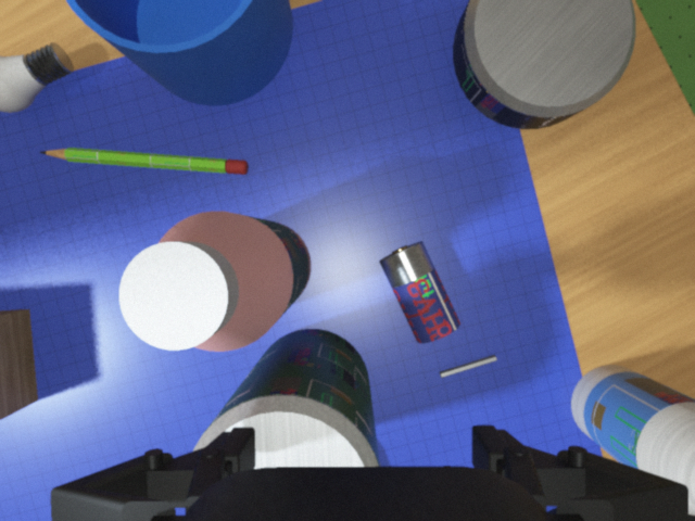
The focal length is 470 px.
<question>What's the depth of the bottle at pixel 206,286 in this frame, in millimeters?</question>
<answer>Approximately 129 millimeters.</answer>
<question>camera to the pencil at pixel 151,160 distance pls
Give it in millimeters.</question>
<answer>260 millimeters, roughly.</answer>
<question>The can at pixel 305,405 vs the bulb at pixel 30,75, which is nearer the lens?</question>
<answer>The can, by the look of it.</answer>
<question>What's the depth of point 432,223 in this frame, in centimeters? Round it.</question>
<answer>Roughly 27 centimeters.</answer>
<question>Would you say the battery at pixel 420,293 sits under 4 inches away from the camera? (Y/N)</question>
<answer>N.</answer>
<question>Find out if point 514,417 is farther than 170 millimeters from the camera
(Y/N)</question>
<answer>Y.</answer>
